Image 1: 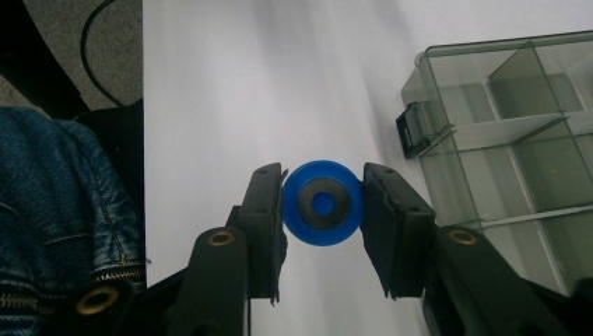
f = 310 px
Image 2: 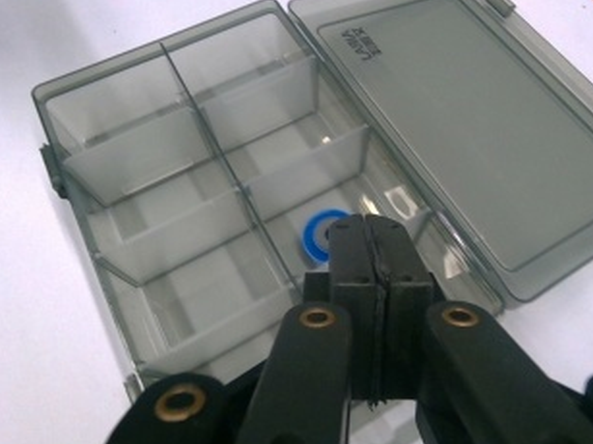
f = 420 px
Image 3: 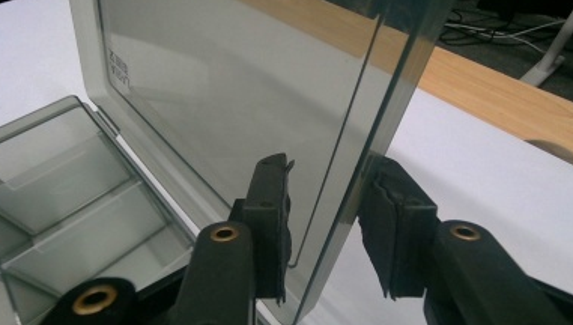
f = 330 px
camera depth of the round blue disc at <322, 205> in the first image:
88 millimetres
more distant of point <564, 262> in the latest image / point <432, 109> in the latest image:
Point <432, 109> in the latest image
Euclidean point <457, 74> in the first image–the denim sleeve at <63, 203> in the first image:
286 millimetres
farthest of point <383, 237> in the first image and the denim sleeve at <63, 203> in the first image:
The denim sleeve at <63, 203> in the first image
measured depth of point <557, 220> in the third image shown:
183 millimetres
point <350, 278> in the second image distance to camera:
78 millimetres
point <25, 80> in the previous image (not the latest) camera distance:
266 millimetres
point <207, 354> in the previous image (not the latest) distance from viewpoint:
179 millimetres
